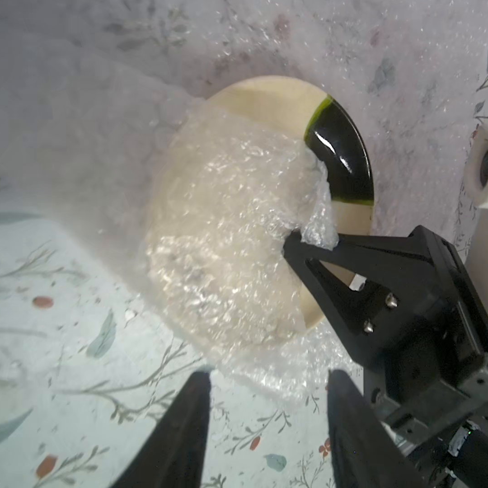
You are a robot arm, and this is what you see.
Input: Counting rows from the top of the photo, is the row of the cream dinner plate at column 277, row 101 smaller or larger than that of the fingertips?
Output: smaller
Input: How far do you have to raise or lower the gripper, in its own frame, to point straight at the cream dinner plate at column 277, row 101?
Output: up 0.063 meters
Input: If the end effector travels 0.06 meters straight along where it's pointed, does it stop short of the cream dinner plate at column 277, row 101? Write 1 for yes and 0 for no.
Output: 1
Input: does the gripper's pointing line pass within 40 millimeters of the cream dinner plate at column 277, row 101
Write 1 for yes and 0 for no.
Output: 0
